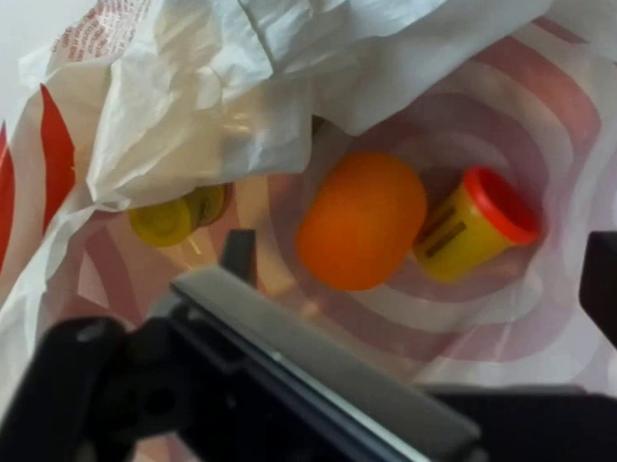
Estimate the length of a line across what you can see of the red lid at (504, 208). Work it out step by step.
Physical span ≈ 4.6 cm
Edge pixels: (468, 169), (533, 240)
Span in pixels = √((533 - 468)² + (240 - 169)²) = 96 px
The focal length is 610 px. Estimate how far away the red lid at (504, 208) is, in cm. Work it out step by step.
Distance = focal length · physical span / span in pixels = 610 · 4.6 / 96 = 29.2 cm
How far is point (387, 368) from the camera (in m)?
0.392
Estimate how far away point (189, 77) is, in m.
0.266
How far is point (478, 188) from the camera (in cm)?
30.2
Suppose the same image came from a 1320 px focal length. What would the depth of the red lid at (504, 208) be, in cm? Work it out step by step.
Distance = focal length · physical span / span in pixels = 1320 · 4.6 / 96 = 63.2 cm
